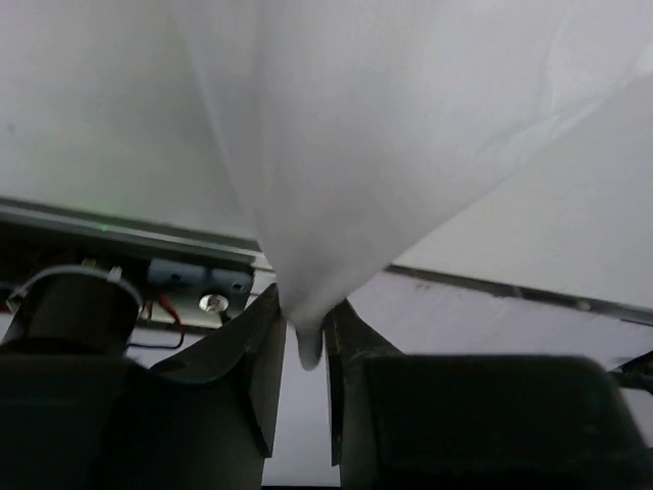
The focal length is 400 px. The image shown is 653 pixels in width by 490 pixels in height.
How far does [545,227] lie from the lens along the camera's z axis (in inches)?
10.00

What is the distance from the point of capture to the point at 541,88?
185 mm

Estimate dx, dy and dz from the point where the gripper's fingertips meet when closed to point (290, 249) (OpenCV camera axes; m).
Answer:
(-0.012, -0.016, 0.101)

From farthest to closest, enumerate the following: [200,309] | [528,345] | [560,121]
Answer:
1. [528,345]
2. [200,309]
3. [560,121]

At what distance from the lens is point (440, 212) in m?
0.24

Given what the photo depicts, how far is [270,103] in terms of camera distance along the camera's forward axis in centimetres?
18.3

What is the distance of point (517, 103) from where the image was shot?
0.622 feet

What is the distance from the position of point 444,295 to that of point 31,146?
271 mm

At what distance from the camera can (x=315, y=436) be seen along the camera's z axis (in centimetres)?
53.3

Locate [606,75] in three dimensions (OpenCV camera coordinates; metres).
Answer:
(0.131, -0.079, 0.180)

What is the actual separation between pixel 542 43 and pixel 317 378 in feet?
1.07

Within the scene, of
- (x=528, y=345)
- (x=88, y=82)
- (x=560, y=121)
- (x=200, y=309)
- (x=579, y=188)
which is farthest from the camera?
(x=528, y=345)

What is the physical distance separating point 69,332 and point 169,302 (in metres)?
0.08

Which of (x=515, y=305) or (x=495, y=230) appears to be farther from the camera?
(x=515, y=305)

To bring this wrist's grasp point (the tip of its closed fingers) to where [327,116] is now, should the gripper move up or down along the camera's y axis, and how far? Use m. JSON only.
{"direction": "up", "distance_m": 0.079}

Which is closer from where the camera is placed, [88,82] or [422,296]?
[88,82]

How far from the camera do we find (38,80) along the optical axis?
169mm

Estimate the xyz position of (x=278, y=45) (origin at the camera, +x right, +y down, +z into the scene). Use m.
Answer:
(-0.017, -0.084, 0.164)

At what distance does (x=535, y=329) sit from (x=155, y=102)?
1.119 ft

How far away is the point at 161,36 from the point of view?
159 mm

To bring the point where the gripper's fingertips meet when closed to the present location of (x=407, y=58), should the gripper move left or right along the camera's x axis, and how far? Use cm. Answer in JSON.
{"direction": "right", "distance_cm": 4.3}

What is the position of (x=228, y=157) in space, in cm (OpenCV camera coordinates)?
(-4.6, -4.6, 20.4)

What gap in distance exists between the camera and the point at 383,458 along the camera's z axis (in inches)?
1.17

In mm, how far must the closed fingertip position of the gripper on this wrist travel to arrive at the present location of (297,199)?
87

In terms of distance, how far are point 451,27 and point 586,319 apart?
292 mm

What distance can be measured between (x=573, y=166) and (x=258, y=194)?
0.572 ft
